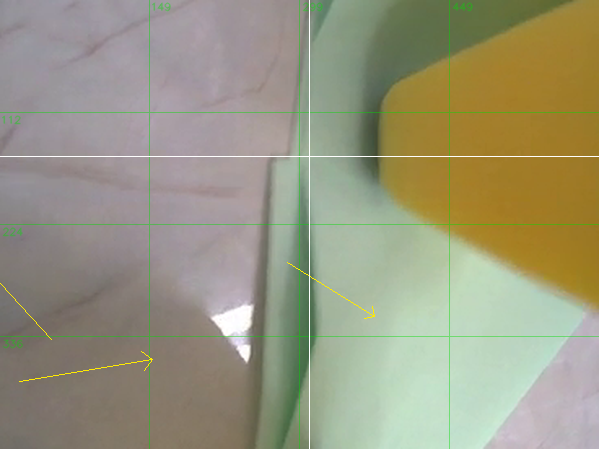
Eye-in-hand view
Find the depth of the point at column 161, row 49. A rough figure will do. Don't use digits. Seven centimetres.
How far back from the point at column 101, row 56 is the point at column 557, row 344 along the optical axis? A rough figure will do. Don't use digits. Six centimetres.
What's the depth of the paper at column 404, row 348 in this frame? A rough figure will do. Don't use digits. Ten centimetres.
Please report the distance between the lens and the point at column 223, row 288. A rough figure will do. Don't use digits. Eight centimetres.
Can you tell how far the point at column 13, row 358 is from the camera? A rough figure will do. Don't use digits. Six centimetres.
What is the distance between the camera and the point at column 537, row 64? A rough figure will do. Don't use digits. Six centimetres.
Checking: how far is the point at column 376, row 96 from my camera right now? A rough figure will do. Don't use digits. Eight centimetres.
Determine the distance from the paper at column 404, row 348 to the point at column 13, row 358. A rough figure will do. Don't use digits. Six centimetres.
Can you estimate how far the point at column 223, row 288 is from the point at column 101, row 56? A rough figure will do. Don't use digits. Three centimetres.
